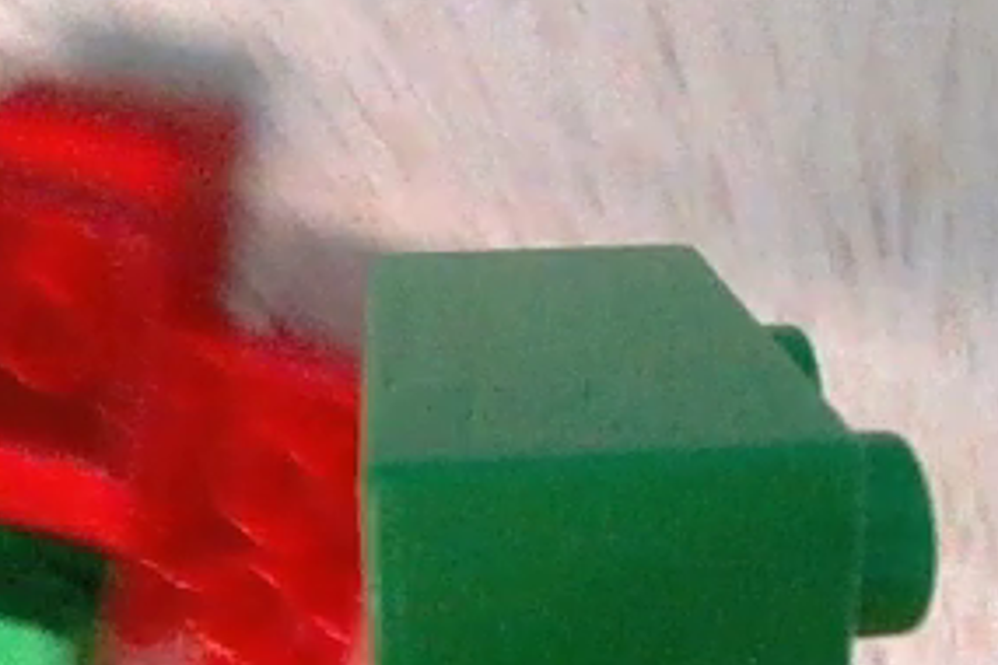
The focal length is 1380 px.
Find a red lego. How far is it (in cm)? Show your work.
Location: (89, 201)
Edges: (27, 527), (115, 88)
Apparent size = sqrt((115 - 27)^2 + (527 - 88)^2) = 448 px
Actual size ≈ 5.7 cm
Depth = focal length * actual size / apparent size = 1380 * 5.7 / 448 = 17.6 cm
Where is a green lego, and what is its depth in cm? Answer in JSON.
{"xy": [632, 540], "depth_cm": 5.4}
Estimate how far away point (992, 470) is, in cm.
16.9
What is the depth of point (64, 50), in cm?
18.5
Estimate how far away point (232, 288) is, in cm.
18.5
